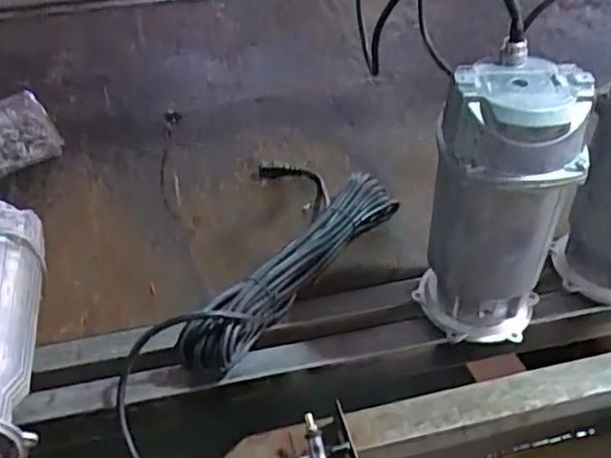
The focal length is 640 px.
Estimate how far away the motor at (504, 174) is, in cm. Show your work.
Edges: (522, 39), (478, 343)
Real size ≈ 31.7 cm
Size in pixels = √((522 - 478)² + (343 - 39)²) = 307 px
Depth = focal length × real size / size in pixels = 640 × 31.7 / 307 = 66.1 cm
